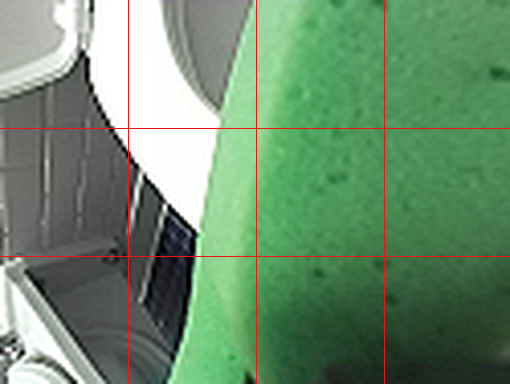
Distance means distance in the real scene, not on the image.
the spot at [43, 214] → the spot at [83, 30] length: 57.2 cm.
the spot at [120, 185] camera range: 85.2 cm.
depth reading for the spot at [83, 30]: 28.5 cm.
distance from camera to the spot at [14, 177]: 63.7 cm.
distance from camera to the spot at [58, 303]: 83.9 cm.
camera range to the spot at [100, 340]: 77.4 cm.
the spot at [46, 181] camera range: 69.4 cm.
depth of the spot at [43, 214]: 72.9 cm.
